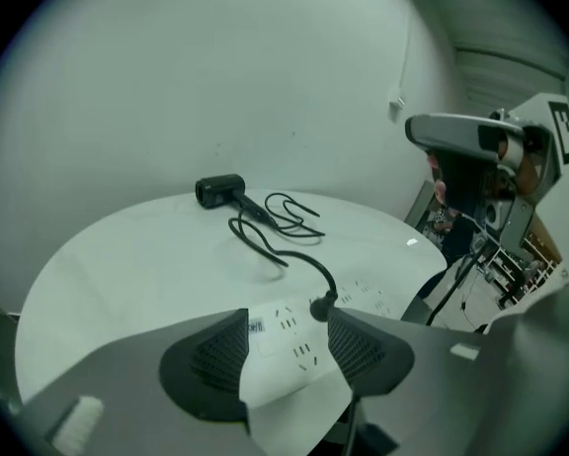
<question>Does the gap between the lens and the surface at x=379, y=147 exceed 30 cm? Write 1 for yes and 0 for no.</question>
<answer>1</answer>
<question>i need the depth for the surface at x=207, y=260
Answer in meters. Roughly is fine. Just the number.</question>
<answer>0.21</answer>
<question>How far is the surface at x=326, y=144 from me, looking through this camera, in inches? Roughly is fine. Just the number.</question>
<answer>21</answer>
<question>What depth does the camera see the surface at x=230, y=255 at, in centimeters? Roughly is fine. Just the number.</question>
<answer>23</answer>
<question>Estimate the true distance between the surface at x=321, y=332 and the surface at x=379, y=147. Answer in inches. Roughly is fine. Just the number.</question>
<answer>34</answer>
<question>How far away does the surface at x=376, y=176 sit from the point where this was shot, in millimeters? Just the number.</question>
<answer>748</answer>
